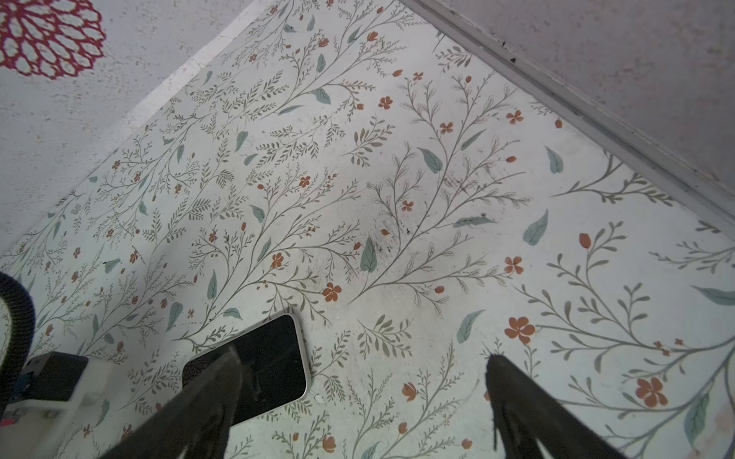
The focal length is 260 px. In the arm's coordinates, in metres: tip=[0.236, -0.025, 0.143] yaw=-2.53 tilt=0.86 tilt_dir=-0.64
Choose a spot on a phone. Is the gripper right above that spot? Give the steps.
Phone: pixel (269, 346)
Spot straight below the gripper: (420, 345)
Error right in the image ≈ -0.146 m
Error up in the image ≈ -0.005 m
Image right, in the arm's axes = (cos(yaw), sin(yaw)) = (cos(-2.53), sin(-2.53)) = (-0.819, -0.574)
Image up, in the arm's axes = (-sin(yaw), cos(yaw)) = (0.574, -0.819)
Move = error right · image right + error up · image up = -0.146 · (-0.819, -0.574) + (-0.005) · (0.574, -0.819) = (0.117, 0.088) m
Goal = tip + move = (0.236, -0.025) + (0.117, 0.088) = (0.353, 0.063) m
Distance to move = √(0.117² + 0.088²) = 0.146 m
Lined up (within 0.02 m)? 0.146 ≥ 0.02, so no
